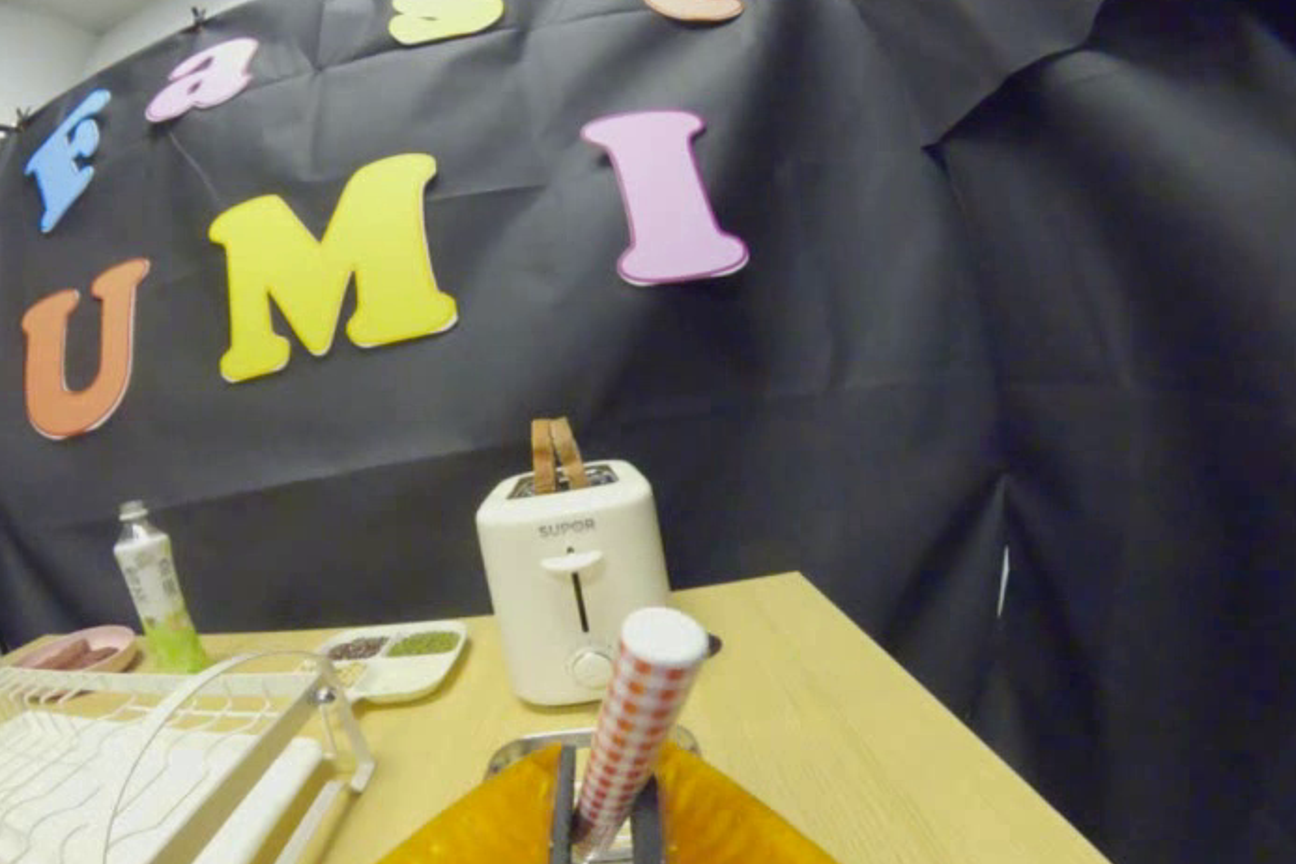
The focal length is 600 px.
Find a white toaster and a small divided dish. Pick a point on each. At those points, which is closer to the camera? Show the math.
White toaster: pixel (569, 539), depth ≈ 37.3 cm
Small divided dish: pixel (395, 661), depth ≈ 50.3 cm
Depths: 37.3 < 50.3
Closer: white toaster
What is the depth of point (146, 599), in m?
0.46
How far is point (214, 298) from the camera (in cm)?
65.7
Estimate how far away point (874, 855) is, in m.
0.21
